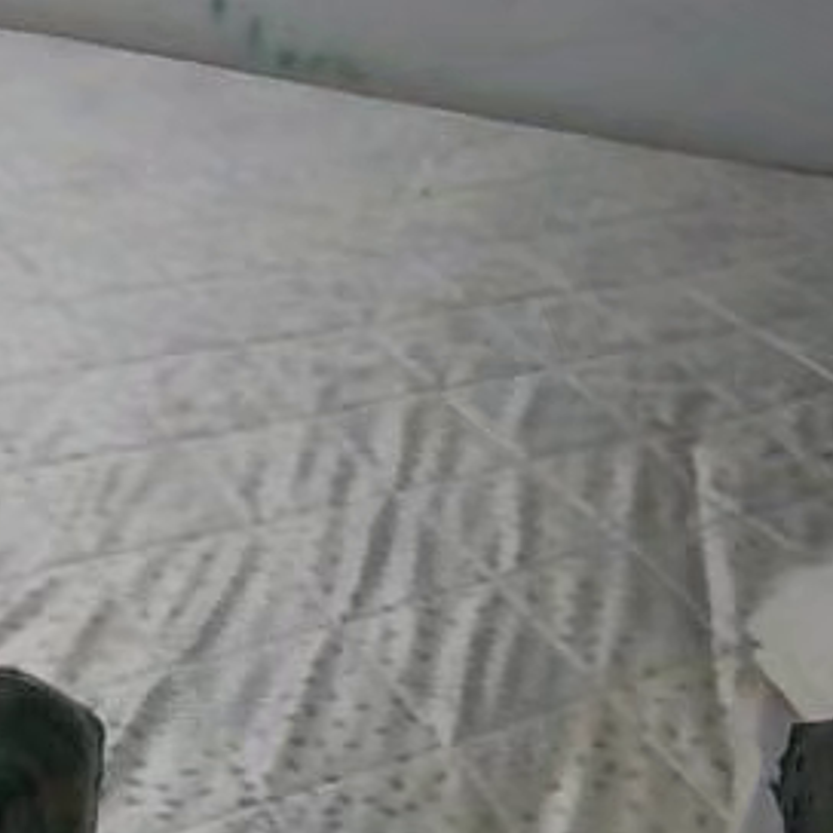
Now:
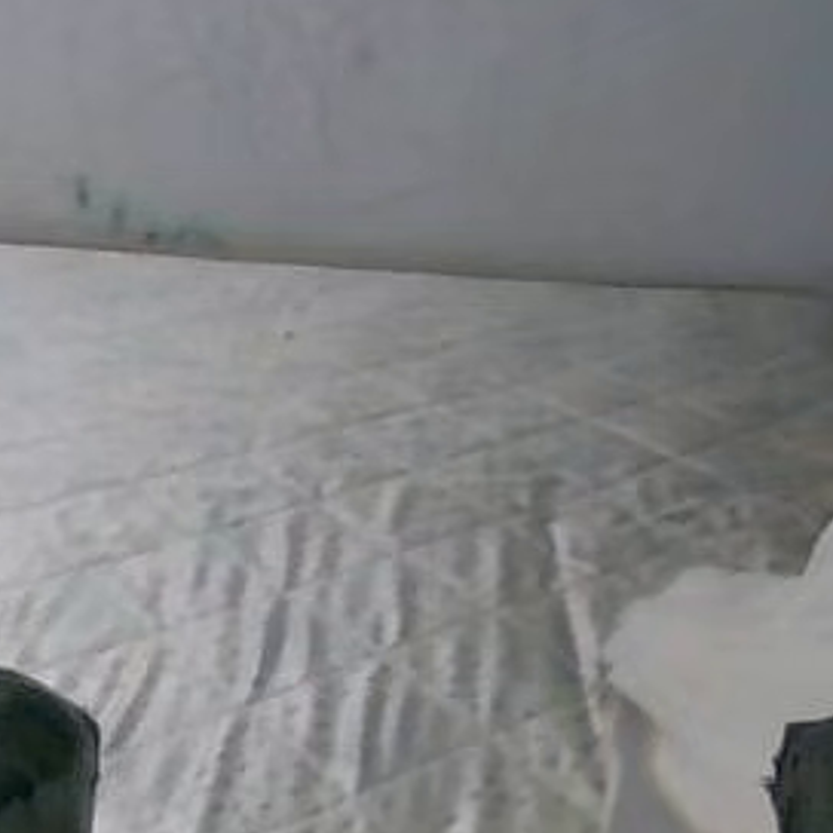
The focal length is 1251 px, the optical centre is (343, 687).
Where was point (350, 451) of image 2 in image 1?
[481, 336]
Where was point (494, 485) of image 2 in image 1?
[637, 394]
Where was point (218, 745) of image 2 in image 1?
[307, 667]
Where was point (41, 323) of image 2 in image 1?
[158, 147]
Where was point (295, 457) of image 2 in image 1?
[420, 336]
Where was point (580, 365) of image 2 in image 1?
[744, 263]
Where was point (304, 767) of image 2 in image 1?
[399, 704]
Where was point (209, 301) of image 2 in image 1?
[343, 142]
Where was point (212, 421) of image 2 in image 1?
[334, 283]
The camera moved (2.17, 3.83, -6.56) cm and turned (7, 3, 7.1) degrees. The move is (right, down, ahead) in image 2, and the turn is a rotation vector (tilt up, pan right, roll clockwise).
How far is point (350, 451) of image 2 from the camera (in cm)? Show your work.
Match in image 1: (481, 336)
Lens distortion: small
Without the rotation = (481, 336) rotated by (-7, -3, -7.1) degrees = (379, 487)
Disparity in y = 487 - 451 = 36 px
Pixels from centre = 487 - 687 = -200 px
Depth = (focal length * move down - pixels from centre * move ahead) / disparity = (1251 * 3.83 - (-200) * (-6.56)) / 36 = (4791.33 - 1312) / 36 = 3479.33 / 36 = 96.6 cm
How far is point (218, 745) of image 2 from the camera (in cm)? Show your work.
Match in image 1: (307, 667)
Lens distortion: small
Without the rotation = (307, 667) rotated by (-7, -3, -7.1) degrees = (248, 829)
Disparity in y = 829 - 745 = 84 px
Pixels from centre = 829 - 687 = 142 px
Depth = (focal length * move down - pixels from centre * move ahead) / disparity = (1251 * 3.83 - 142 * (-6.56)) / 84 = (4791.33 - (-931.52)) / 84 = 5722.85 / 84 = 68.1 cm
